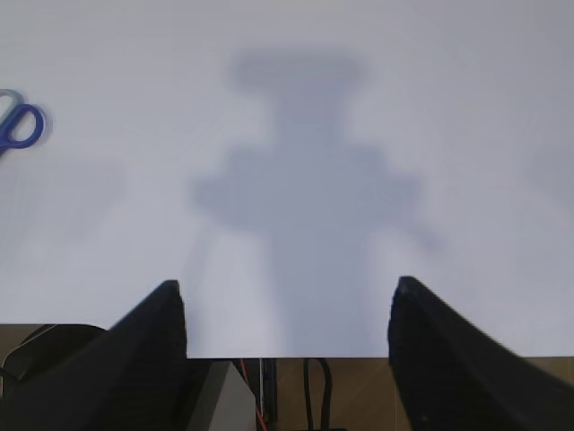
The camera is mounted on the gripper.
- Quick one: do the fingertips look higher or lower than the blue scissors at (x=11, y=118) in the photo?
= lower
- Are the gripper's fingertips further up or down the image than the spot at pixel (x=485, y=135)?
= down
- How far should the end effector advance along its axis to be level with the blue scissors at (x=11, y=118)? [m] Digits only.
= 0.231
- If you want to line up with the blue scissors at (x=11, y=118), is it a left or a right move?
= left
